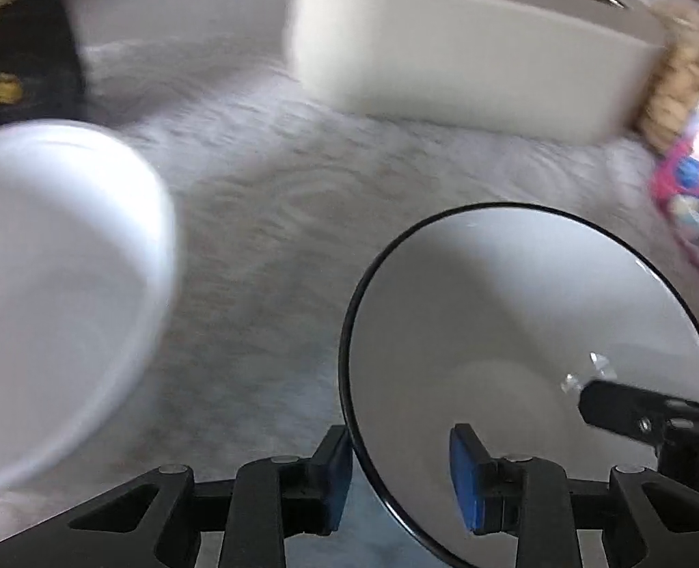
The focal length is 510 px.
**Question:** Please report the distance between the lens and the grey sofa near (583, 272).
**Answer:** I can't tell, because I don't see any grey sofa.

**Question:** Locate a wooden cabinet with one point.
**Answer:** This photo doesn't show any wooden cabinet.

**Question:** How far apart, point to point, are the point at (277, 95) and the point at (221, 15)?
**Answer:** 100.0 cm

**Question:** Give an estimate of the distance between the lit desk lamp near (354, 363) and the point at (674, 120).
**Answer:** I don't see the lit desk lamp anywhere in the frame.

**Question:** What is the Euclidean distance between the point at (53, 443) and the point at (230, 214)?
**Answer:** 16.5 cm

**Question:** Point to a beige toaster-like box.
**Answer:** (465, 39)

